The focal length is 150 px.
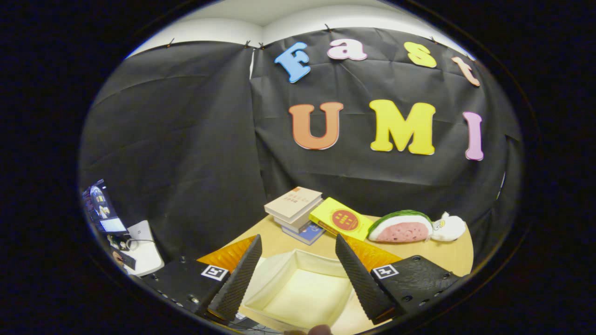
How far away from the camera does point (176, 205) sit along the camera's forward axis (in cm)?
60.1

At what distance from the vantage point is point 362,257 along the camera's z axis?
9.1cm

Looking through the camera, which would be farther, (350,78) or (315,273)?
(350,78)

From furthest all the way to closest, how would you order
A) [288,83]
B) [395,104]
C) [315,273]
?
[288,83] → [395,104] → [315,273]

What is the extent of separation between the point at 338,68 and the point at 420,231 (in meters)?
1.03

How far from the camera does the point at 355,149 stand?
76.8 cm

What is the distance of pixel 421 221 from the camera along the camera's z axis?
421mm

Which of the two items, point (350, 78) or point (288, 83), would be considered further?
point (288, 83)

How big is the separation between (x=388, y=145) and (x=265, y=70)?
97.2cm

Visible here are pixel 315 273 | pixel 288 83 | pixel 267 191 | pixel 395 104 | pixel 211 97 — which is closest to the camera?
pixel 315 273

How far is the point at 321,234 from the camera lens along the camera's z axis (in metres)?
0.59

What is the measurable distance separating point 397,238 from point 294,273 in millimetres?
423

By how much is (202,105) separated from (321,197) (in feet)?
3.19

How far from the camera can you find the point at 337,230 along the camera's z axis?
21.34 inches

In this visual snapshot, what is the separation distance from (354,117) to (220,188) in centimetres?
91.1

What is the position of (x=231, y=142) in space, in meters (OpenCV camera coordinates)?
(-0.442, -0.199, 0.845)

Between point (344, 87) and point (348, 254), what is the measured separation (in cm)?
86.8

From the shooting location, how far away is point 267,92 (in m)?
0.85

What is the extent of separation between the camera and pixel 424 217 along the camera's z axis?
427 millimetres

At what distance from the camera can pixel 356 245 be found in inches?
4.48

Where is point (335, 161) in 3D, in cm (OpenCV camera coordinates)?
(18.6, -5.8, 83.5)

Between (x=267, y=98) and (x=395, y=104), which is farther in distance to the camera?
(x=267, y=98)

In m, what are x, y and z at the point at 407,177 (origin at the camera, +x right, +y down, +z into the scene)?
(0.562, 0.043, 0.662)
